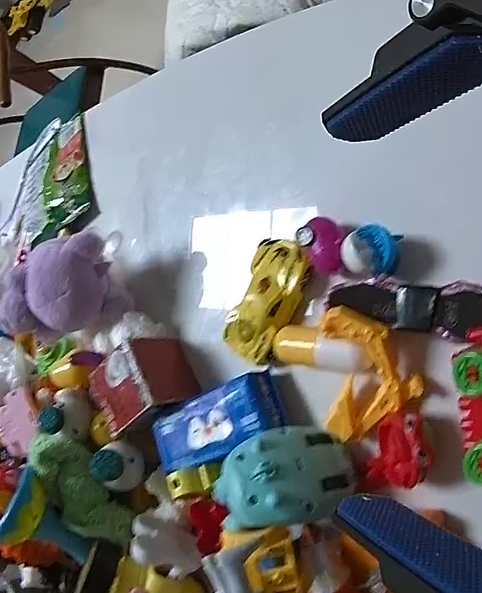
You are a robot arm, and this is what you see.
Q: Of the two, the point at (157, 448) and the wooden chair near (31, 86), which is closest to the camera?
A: the point at (157, 448)
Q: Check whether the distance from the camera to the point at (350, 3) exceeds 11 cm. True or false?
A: true
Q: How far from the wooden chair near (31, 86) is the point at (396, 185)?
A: 128.8 cm
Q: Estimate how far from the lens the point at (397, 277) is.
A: 22.0 cm
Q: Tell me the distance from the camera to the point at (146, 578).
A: 22.2 cm
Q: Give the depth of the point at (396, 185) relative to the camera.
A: 22.3 cm
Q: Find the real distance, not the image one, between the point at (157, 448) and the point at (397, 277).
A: 19.1 cm
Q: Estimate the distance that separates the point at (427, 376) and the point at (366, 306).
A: 4.9 cm
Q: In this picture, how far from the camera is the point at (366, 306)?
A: 21.2 cm
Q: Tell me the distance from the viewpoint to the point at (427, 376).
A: 20.7 cm
